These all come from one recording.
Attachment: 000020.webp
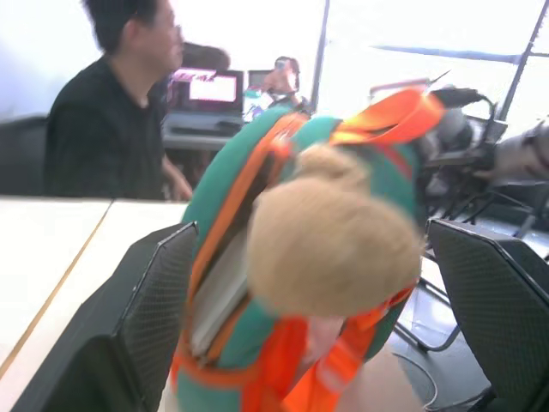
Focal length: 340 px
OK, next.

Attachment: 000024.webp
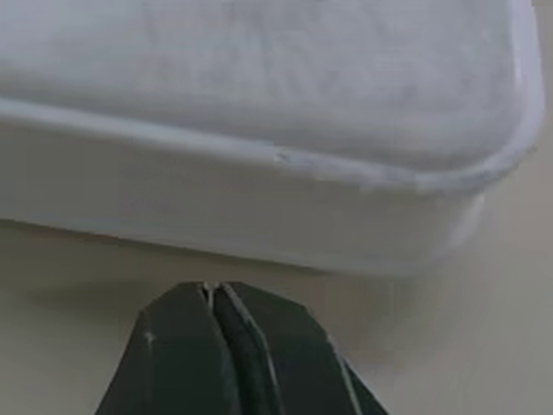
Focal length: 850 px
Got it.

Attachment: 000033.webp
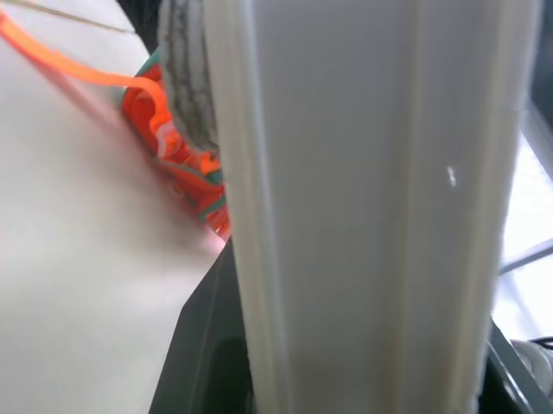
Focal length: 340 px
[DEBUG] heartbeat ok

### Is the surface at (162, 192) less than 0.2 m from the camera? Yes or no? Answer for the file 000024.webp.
yes

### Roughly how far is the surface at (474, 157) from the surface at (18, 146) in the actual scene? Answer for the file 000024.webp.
0.047 m

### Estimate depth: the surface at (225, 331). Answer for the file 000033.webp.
0.060 m

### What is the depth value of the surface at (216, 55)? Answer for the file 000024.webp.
0.088 m

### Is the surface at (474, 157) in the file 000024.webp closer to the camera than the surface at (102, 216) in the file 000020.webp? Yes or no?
yes

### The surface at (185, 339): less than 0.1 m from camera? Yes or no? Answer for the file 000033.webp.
yes

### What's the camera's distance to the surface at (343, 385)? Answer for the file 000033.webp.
0.059 m

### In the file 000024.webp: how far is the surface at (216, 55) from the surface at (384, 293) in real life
0.040 m

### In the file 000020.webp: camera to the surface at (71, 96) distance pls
0.790 m

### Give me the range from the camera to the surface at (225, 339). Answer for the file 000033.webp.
0.060 m

